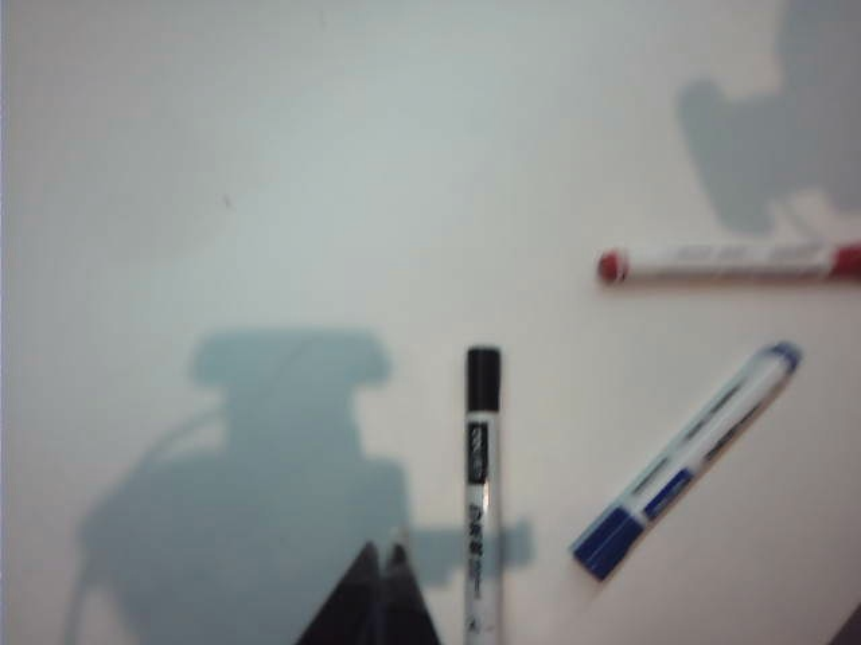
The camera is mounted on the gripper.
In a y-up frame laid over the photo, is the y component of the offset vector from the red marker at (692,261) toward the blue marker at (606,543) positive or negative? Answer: negative
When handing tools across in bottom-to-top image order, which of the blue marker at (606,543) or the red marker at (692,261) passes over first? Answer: the blue marker
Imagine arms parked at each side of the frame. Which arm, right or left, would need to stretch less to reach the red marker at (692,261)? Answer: right
